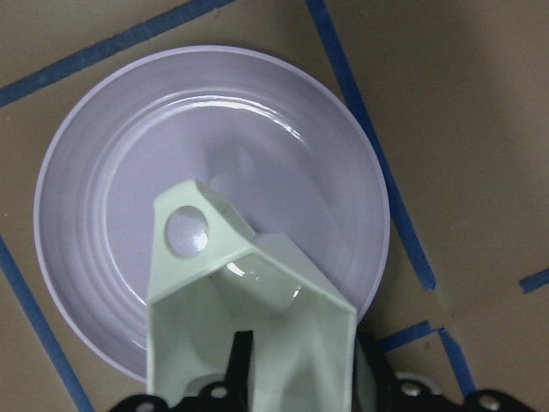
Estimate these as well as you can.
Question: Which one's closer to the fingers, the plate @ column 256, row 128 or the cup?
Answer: Go with the cup.

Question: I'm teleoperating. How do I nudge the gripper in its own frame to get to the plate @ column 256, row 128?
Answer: Go 2.4 cm to the left, 9.6 cm up and 8.8 cm forward.

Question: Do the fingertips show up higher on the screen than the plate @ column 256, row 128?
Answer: No.

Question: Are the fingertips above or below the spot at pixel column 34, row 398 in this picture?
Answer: In the picture, the fingertips are above the spot at pixel column 34, row 398.

